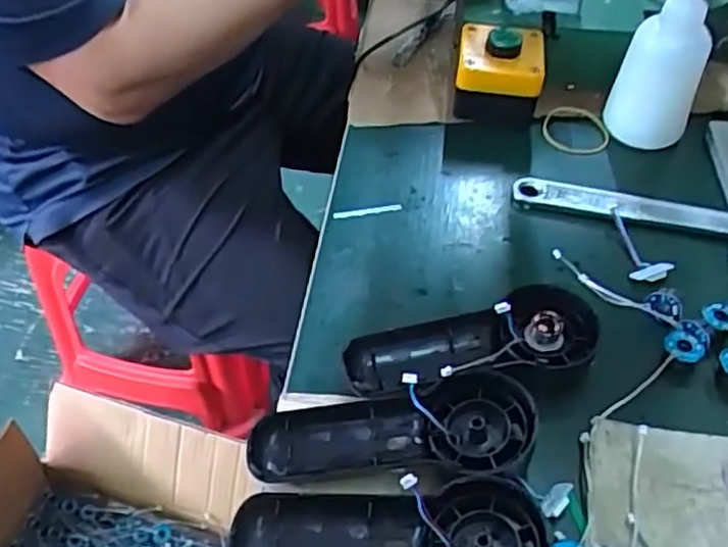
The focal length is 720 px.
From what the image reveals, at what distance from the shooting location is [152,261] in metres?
0.762

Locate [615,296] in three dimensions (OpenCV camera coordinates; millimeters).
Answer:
(168, 15, 481)

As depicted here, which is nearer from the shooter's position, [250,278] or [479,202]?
[479,202]

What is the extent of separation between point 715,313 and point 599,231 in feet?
0.344

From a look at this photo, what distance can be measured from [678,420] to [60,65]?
528 millimetres

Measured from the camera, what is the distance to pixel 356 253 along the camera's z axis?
51.7 centimetres

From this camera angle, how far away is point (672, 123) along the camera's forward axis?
0.578m

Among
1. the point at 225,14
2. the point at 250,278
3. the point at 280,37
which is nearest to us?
the point at 225,14

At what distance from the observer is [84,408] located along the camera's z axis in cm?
88.7

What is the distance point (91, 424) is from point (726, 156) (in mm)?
753

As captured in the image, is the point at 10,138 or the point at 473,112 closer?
the point at 473,112

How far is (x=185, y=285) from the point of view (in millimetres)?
739

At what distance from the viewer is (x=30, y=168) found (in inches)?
30.04

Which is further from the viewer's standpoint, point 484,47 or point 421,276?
point 484,47

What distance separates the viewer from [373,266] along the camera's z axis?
510 mm

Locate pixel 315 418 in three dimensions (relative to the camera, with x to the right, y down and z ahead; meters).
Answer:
(-0.027, 0.080, 0.398)

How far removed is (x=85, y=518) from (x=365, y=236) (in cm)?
61.8

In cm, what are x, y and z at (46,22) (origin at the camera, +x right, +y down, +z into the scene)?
(-24.4, -19.3, 55.5)

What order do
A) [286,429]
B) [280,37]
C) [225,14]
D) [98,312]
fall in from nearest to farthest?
[286,429], [225,14], [280,37], [98,312]

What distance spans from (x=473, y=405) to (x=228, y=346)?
0.427 meters

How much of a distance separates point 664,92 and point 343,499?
40.8 cm

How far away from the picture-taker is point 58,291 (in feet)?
3.747

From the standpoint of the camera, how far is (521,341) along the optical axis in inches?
16.86
